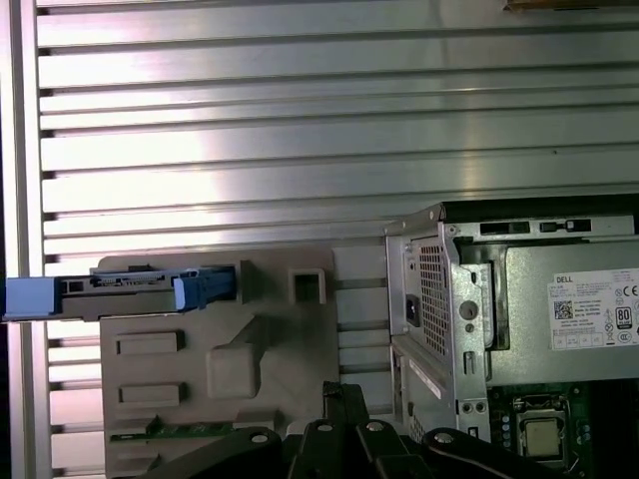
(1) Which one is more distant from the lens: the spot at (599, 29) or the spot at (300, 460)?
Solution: the spot at (599, 29)
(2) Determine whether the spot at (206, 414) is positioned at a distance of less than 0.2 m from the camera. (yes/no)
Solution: no
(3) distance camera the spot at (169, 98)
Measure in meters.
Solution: 0.376 m
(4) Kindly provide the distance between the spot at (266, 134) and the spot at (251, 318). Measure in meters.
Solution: 0.174 m
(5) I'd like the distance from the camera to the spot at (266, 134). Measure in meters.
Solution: 0.376 m
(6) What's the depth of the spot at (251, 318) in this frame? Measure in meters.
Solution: 0.363 m
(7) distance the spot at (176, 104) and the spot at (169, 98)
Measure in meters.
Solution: 0.009 m
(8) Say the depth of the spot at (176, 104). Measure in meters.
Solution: 0.376 m
